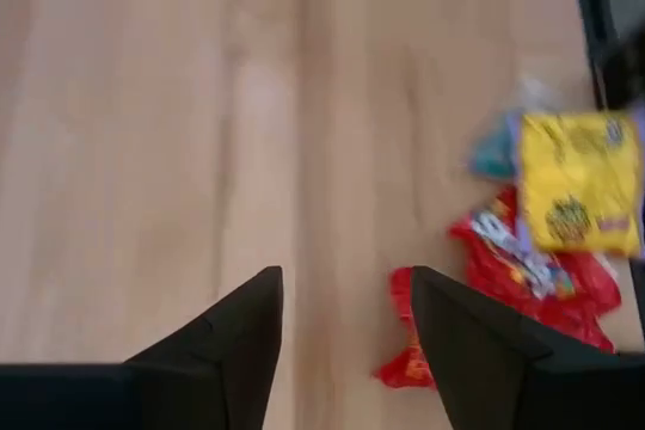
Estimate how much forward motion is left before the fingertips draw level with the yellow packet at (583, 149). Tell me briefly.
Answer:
Around 0.107 m forward.
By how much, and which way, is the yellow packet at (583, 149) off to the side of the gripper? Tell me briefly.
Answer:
My estimate is 0.130 m right.
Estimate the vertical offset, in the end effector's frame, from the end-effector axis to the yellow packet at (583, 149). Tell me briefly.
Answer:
Should be 0.021 m up.
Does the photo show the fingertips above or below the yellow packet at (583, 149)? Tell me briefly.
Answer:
The fingertips appear below the yellow packet at (583, 149) in the photo.
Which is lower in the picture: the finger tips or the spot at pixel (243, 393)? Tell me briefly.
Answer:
The spot at pixel (243, 393) is lower in the picture.
